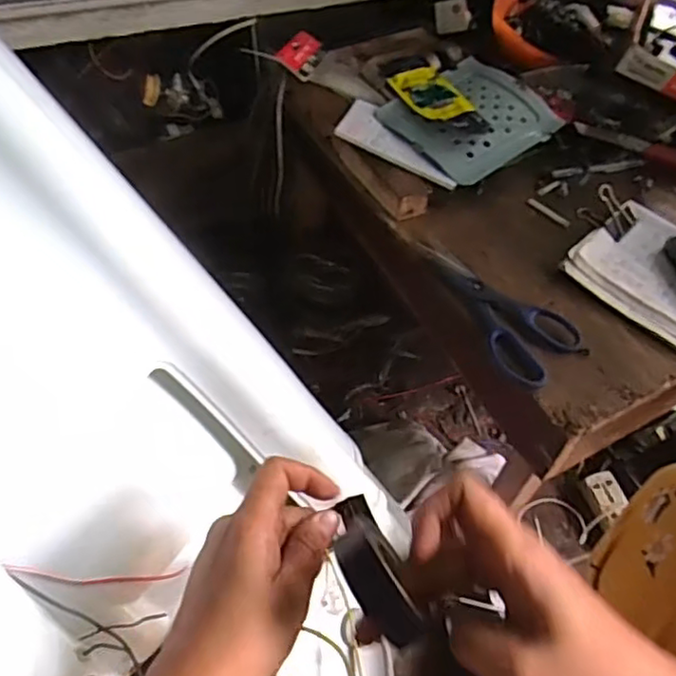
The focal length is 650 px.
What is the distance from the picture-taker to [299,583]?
325 mm

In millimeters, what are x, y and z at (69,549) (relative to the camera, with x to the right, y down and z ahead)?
(-161, 127, 387)

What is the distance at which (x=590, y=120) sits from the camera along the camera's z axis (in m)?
0.80

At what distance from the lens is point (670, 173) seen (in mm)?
777

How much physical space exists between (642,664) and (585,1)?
1057 mm

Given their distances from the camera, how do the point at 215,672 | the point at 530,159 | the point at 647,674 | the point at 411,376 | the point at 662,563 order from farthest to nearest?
the point at 411,376
the point at 530,159
the point at 662,563
the point at 215,672
the point at 647,674

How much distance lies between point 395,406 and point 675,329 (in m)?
0.42

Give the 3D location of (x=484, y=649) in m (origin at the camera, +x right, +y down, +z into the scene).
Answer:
(0.062, 0.131, 0.271)

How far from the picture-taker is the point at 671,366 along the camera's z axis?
2.034 ft

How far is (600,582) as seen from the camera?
0.44 metres

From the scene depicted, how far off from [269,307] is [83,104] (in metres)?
0.39

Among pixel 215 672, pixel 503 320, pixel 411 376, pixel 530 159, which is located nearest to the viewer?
pixel 215 672

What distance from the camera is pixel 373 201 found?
0.74m

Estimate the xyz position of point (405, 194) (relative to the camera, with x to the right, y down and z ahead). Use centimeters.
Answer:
(7.5, -15.8, 70.9)

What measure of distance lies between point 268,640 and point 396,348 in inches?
28.21

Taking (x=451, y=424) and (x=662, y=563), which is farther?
(x=451, y=424)

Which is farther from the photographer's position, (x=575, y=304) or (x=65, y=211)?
(x=575, y=304)

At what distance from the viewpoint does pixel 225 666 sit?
0.970 feet

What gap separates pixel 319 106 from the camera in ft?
2.61

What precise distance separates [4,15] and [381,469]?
696mm

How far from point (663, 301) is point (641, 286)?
2.6 centimetres

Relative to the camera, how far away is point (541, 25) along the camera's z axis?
2.736 feet

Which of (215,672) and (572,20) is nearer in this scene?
(215,672)
